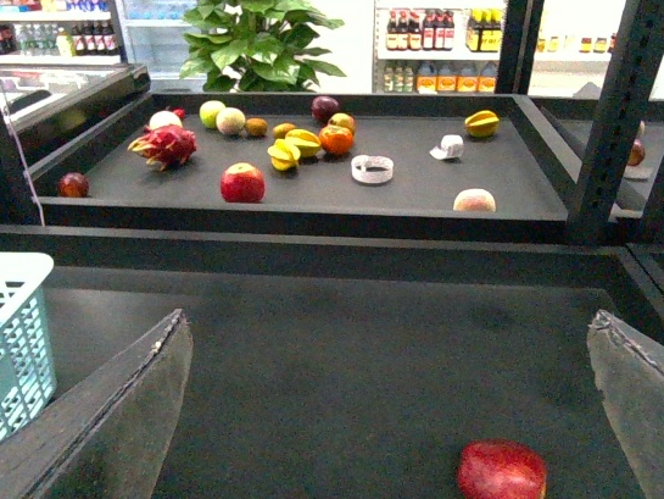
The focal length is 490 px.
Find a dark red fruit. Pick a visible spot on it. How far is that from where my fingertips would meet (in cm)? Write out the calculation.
Where the fingertips would meet: at (375, 321), depth: about 10.0 cm
Dark red fruit: at (501, 472), depth: about 47.4 cm
Forward = object depth - fingertip depth = 47.4 - 10.0 = 37.4 cm
Right of the fingertips: about 15.3 cm
Down from the fingertips: about 23.4 cm
Distance = sqrt(forward^2 + right^2 + down^2) = sqrt(37.4^2 + 15.3^2 + 23.4^2) = 46.7 cm
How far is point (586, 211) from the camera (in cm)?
80.9
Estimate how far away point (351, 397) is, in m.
0.622
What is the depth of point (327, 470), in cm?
53.6
